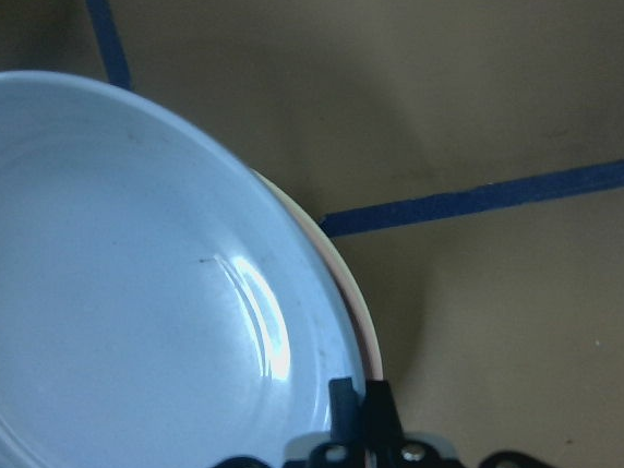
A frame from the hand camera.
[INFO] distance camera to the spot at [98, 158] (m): 0.180
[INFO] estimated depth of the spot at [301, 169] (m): 0.201
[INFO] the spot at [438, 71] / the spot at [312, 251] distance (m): 0.083
